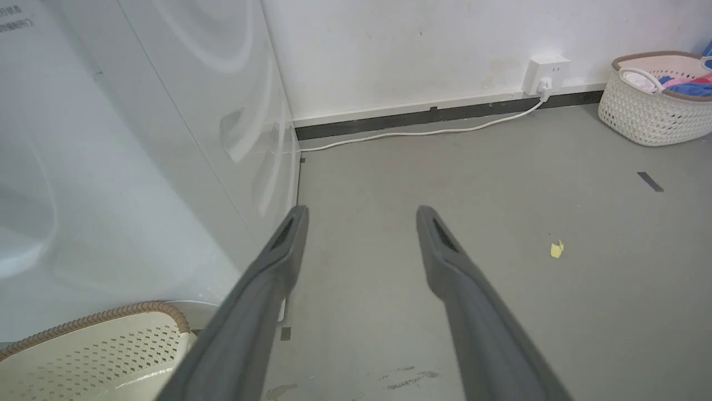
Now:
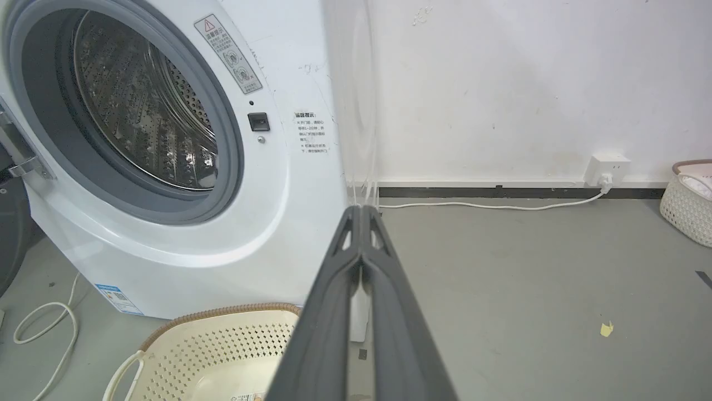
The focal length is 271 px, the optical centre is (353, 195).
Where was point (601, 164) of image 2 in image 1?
[540, 67]
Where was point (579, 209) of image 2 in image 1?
[518, 123]
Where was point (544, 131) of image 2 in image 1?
[477, 32]
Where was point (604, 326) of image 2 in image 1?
[554, 246]
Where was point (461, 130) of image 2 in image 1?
[381, 39]
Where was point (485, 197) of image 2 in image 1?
[420, 123]
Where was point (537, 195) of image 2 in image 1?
[475, 113]
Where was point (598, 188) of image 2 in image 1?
[537, 97]
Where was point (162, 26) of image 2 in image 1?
out of view
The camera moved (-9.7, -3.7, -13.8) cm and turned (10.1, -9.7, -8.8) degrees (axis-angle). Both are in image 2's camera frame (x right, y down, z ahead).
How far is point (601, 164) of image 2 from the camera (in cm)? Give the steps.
Match in image 1: (540, 67)
Lens distortion: too large to triangulate
Estimated depth ≈ 78.1 cm
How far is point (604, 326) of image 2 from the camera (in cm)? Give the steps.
Match in image 1: (554, 246)
Lens distortion: too large to triangulate
Estimated depth ≈ 54.5 cm
